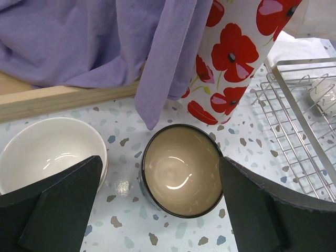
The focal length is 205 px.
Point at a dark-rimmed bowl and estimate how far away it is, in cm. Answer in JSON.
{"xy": [181, 170], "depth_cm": 32.2}
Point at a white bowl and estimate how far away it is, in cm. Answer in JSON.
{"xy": [49, 149], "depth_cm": 27.8}
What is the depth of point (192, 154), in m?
0.317
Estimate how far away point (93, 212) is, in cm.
30.3
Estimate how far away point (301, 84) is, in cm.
55.3
